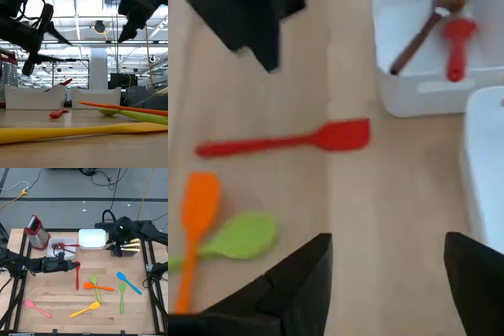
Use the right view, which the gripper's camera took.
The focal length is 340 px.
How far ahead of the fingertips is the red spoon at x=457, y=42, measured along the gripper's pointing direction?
34.6cm

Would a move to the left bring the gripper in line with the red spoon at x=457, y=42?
Nope

